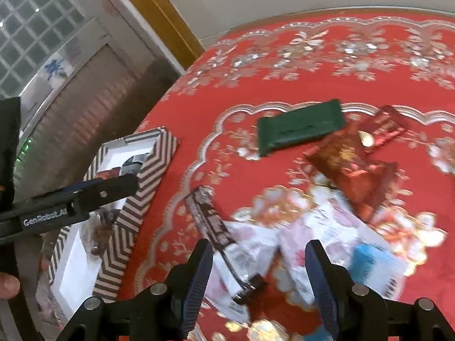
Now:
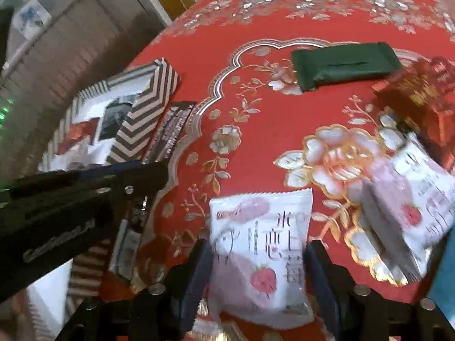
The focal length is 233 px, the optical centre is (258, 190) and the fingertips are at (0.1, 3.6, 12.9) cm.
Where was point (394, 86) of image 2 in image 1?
[320, 152]
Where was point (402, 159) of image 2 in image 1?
[313, 215]
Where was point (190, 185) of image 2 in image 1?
[178, 230]
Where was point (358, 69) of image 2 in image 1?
[305, 133]
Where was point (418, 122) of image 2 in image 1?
[336, 182]
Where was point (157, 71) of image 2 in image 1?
[159, 138]
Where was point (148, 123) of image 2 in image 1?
[154, 179]
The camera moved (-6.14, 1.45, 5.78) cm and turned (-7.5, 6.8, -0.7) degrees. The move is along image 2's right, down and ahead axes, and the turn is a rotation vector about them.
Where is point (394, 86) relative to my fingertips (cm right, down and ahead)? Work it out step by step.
Same point in image 1: (320, 152)
Lens distortion: too large to triangulate
Depth ~ 12.3 cm
Right of the camera ~ 9.0 cm
Down from the camera ~ -6.9 cm
Offset = (right, down, depth) - fingertips = (9.0, -6.9, 12.3) - (0.1, 3.6, 12.9) = (8.9, -10.5, -0.6) cm
Between the fingers? no
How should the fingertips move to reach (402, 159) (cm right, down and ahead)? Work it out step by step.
Same point in image 1: (313, 215)
Lens distortion: too large to triangulate
Depth ~ 11.2 cm
Right of the camera ~ 8.1 cm
Down from the camera ~ -1.8 cm
Offset = (right, down, depth) - fingertips = (8.1, -1.8, 11.2) - (0.1, 3.6, 12.9) = (8.0, -5.4, -1.7) cm
Between the fingers? no
